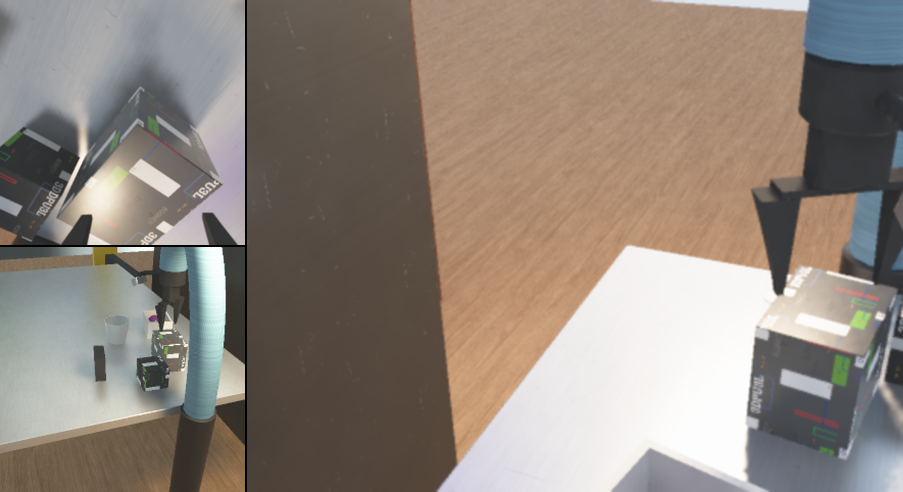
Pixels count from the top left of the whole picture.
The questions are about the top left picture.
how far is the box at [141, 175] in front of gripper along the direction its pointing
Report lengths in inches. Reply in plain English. To be level with the box at [141, 175], the gripper must still advance 1in.
